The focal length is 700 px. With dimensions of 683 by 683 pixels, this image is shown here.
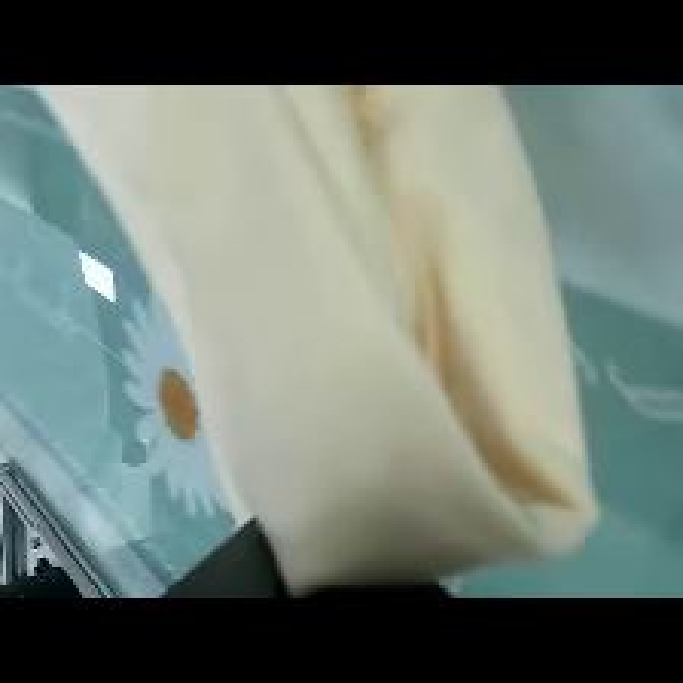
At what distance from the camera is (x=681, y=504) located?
0.632ft
